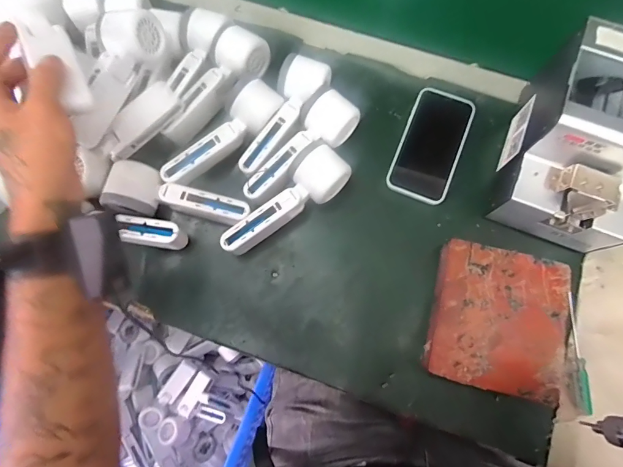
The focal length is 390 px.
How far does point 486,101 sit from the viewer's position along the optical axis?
1.582 feet

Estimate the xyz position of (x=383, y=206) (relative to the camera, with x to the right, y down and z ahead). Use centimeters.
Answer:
(8.7, -3.2, 46.7)

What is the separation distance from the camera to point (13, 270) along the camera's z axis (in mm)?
312

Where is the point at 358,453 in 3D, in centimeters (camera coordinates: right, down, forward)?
(6.4, 29.5, 53.7)

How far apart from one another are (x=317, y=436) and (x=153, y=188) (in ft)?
1.285

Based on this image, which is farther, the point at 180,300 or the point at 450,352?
the point at 180,300

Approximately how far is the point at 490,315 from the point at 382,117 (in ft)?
0.891

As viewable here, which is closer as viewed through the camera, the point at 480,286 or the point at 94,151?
the point at 480,286

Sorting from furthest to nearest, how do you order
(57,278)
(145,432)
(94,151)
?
(145,432) → (94,151) → (57,278)

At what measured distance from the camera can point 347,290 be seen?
449mm

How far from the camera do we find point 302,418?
558mm

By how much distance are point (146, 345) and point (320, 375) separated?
67.0 centimetres

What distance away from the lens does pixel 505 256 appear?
1.352 feet

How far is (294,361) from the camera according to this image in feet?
1.441

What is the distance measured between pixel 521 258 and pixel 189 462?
0.867 meters

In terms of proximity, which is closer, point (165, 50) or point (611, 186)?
point (611, 186)

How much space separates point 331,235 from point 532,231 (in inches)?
9.14

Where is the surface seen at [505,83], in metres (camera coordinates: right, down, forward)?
(0.255, -0.197, 0.494)

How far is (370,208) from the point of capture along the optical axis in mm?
467

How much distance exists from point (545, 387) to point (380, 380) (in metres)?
0.162

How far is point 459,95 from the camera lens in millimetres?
485

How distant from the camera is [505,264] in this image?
1.349ft

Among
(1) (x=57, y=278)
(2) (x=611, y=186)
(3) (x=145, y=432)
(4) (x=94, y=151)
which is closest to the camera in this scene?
(1) (x=57, y=278)
